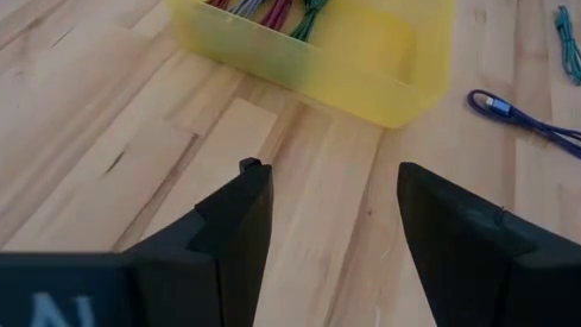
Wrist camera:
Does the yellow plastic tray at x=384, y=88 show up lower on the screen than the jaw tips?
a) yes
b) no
b
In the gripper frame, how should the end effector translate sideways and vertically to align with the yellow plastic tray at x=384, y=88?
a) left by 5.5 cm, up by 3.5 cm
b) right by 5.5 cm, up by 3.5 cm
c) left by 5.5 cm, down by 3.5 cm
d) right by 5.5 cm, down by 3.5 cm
d
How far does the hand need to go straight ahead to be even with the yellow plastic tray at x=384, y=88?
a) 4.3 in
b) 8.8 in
b
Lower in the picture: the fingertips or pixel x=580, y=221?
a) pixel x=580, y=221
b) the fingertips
a
